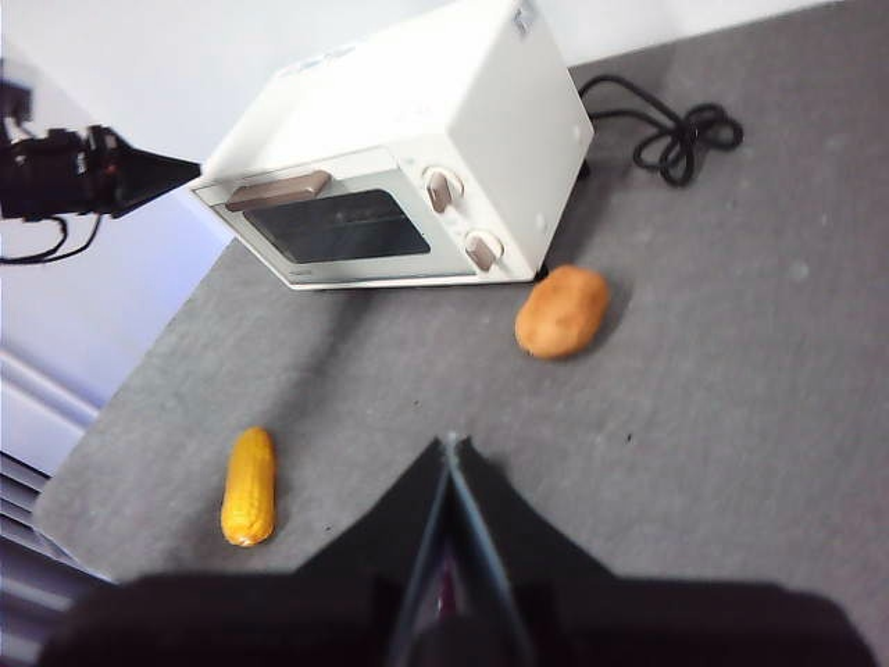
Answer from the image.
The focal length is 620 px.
Ranked by vertical place in the image, with rank 1 nearest the top edge, which of the yellow corn cob or the potato has the higher-numbered rank?

The yellow corn cob

Loading items starting from the right side of the image, is the potato loaded after or before the yellow corn cob?

Before

With only rightward moves allowed in the camera's view, which of the yellow corn cob or the potato should be moved to close the gap between them?

The yellow corn cob

